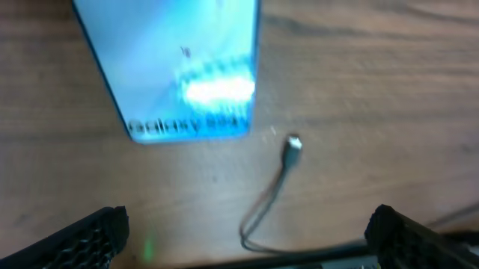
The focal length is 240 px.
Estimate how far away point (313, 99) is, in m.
0.155
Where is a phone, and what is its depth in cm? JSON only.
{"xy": [175, 48], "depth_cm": 10.9}
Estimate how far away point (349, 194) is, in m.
0.260
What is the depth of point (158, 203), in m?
0.223
